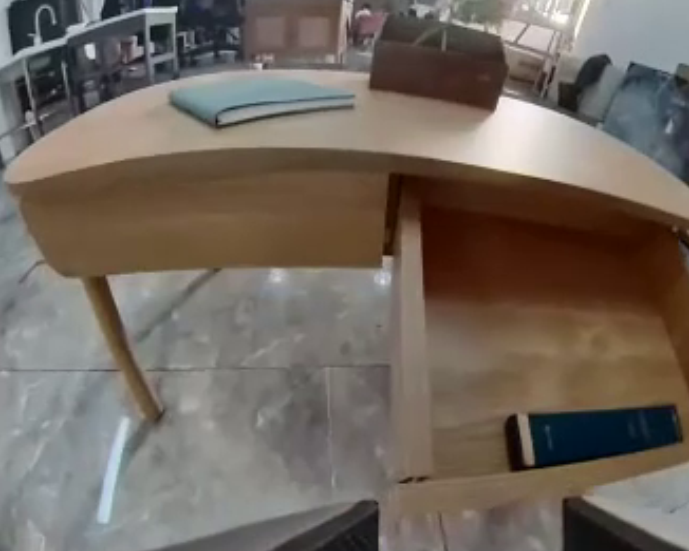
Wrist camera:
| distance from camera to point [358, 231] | 31 centimeters |
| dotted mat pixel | no dotted mat in this image |
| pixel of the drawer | [556, 353] |
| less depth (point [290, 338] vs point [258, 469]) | point [258, 469] |
